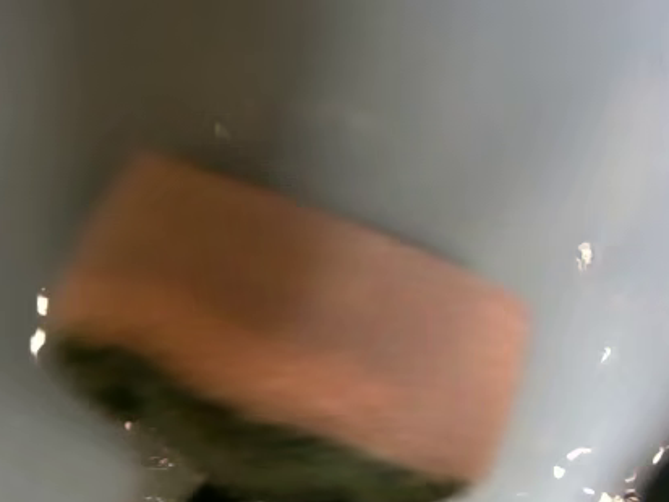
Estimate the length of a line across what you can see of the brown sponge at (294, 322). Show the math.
Real size ≈ 4.1 cm
Opposite edges: (231, 488), (335, 218)
Size in the image = sqrt((335 - 231)^2 + (488 - 218)^2) = 289 px
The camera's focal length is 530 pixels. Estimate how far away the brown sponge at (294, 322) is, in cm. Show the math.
Distance = focal length * real size / size in the image = 530 * 4.1 / 289 = 7.5 cm
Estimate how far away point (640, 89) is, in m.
0.07
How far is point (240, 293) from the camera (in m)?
0.07
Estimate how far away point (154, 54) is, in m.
0.07
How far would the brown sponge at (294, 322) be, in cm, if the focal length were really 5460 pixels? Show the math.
Distance = focal length * real size / size in the image = 5460 * 4.1 / 289 = 77.5 cm
